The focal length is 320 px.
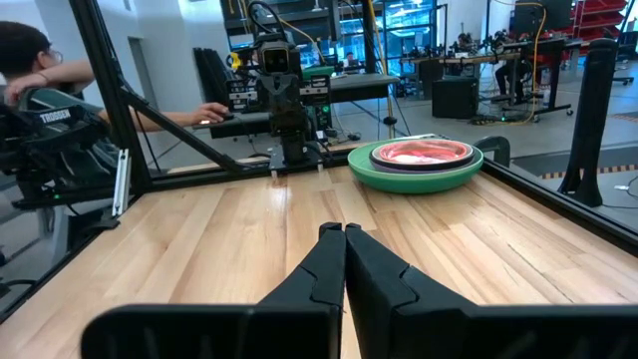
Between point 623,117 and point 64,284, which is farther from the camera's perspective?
point 623,117

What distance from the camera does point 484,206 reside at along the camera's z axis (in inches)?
19.57

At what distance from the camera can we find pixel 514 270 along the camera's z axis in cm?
35.5

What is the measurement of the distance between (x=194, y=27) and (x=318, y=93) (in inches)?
211.22

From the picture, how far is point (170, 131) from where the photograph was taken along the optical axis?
2.307 feet

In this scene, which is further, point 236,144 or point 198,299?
point 236,144

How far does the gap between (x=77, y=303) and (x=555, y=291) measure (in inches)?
21.06

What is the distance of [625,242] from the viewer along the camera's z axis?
1.214 ft

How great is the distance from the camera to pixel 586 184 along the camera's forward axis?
209.3 centimetres

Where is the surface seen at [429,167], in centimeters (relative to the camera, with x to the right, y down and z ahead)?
(18.4, -2.5, 53.2)

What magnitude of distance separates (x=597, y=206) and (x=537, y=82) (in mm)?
3101

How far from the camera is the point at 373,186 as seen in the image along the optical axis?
0.57 meters

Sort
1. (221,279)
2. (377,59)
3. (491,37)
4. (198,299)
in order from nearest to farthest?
(198,299)
(221,279)
(377,59)
(491,37)

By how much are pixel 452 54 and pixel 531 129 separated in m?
1.80

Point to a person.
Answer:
[41, 69]

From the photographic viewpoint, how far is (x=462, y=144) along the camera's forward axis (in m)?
0.62

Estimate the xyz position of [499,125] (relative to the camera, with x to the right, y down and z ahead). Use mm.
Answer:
(2392, -750, 4208)

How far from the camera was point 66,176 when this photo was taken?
0.74 metres
